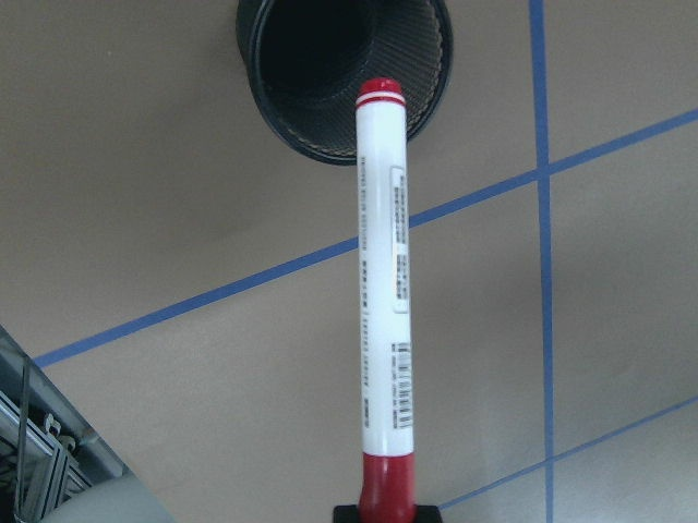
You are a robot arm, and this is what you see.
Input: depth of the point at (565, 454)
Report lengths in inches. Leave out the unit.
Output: 24.8
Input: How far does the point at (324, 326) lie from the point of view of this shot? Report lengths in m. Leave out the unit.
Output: 0.425
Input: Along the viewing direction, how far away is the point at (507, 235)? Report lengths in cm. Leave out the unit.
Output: 41.9
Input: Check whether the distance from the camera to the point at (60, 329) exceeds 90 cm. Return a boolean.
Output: False
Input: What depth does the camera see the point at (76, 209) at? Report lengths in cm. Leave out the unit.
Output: 32.2
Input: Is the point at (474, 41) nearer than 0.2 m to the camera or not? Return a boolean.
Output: False
